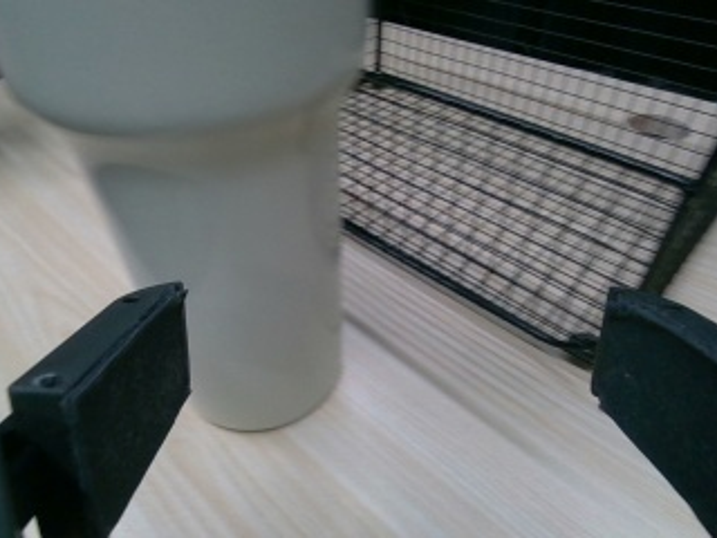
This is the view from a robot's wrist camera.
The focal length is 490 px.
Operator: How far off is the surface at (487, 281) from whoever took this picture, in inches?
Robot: 10.9
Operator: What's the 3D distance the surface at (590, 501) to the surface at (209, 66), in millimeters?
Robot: 200
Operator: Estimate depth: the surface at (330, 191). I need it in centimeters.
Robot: 15.7
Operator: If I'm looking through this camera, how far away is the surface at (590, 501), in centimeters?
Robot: 19.0
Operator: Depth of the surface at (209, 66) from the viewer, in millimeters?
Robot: 99
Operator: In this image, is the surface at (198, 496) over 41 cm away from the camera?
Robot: No
